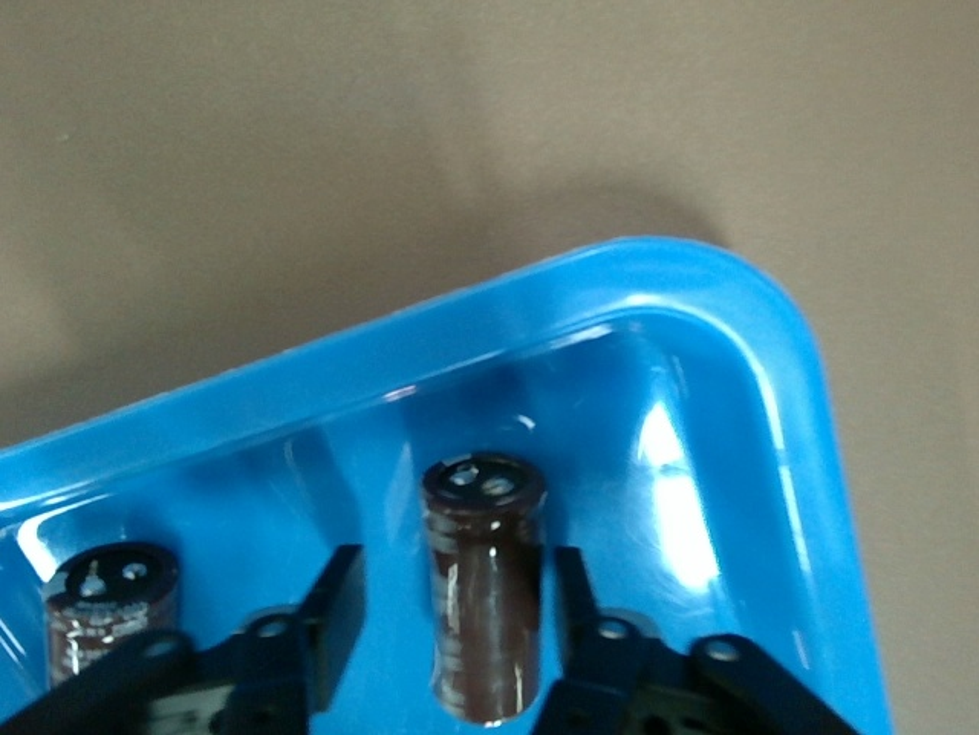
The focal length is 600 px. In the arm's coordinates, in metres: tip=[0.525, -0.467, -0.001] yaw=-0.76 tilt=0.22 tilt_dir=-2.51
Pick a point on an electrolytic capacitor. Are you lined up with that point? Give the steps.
Electrolytic capacitor: at (482, 591)
Going straight down, the gripper lands at: (457, 598)
Error right in the image ≈ 0.009 m
Error up in the image ≈ 0.021 m
Image right, in the arm's axes = (cos(yaw), sin(yaw)) = (cos(-0.76), sin(-0.76)) = (0.725, -0.689)
Image up, in the arm's axes = (-sin(yaw), cos(yaw)) = (0.689, 0.725)
Move = error right × image right + error up × image up = 0.009 × (0.725, -0.689) + 0.021 × (0.689, 0.725) = (0.021, 0.009) m
Target = tip + move = (0.525, -0.467) + (0.021, 0.009) = (0.546, -0.458) m
Distance to move = √(0.021² + 0.009²) = 0.023 m
Lined up (within 0.02 m)? 0.023 ≥ 0.02, so no
